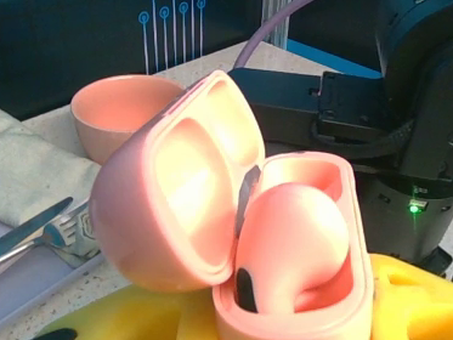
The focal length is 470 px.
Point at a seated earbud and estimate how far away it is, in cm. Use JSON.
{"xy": [294, 239], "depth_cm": 6.6}
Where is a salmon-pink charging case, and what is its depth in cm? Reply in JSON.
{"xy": [173, 193], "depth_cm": 6.5}
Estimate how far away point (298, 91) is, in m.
0.22
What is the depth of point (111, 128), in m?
0.51
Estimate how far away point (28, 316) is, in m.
0.35
